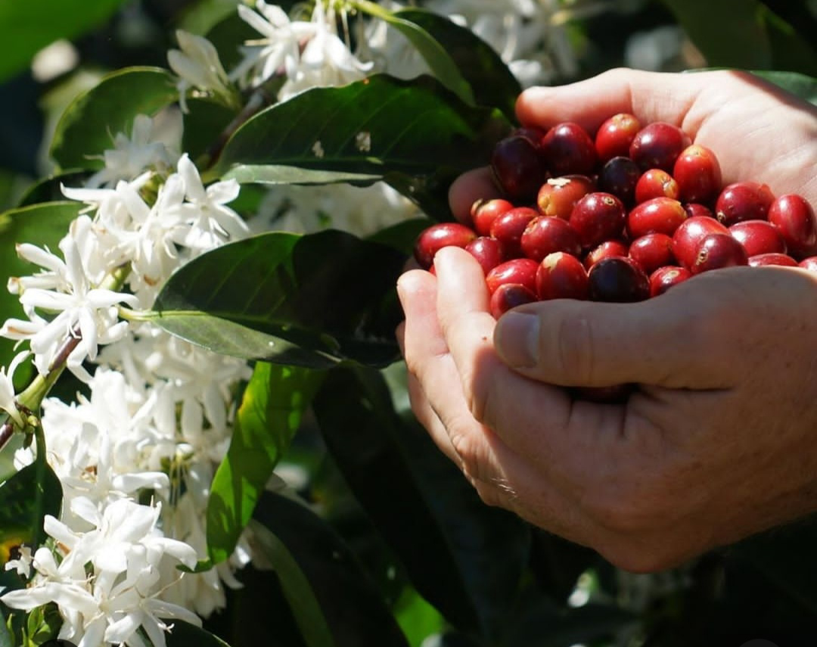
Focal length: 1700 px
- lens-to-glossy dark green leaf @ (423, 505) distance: 0.50 metres
